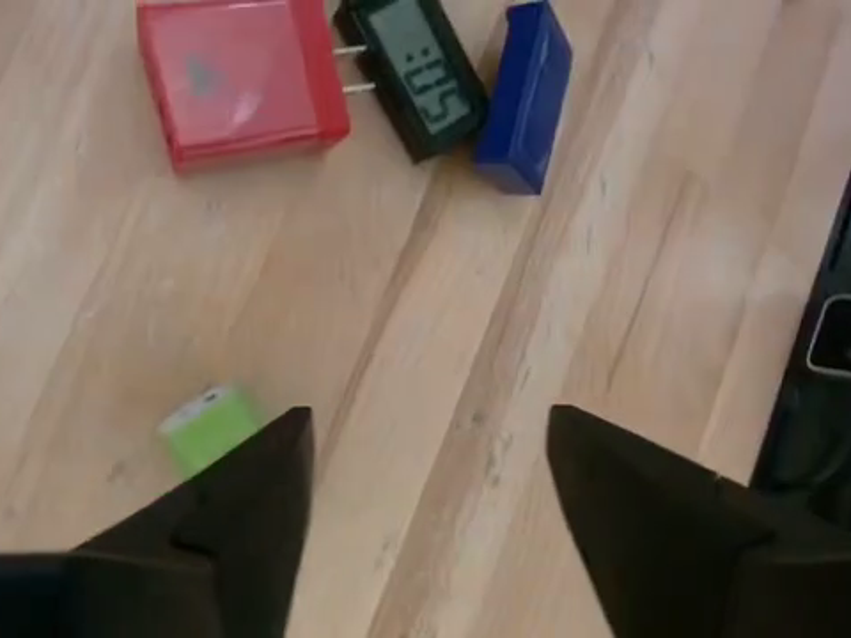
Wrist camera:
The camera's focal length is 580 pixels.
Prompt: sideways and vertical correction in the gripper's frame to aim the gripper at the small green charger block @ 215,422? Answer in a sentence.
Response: The in-plane displacement from the gripper axis to the small green charger block @ 215,422 amounts to 0.057 m left and 0.029 m down.

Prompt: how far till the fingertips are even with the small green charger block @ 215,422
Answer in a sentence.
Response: The along-axis distance from the fingertips to the small green charger block @ 215,422 works out to 0.052 m.

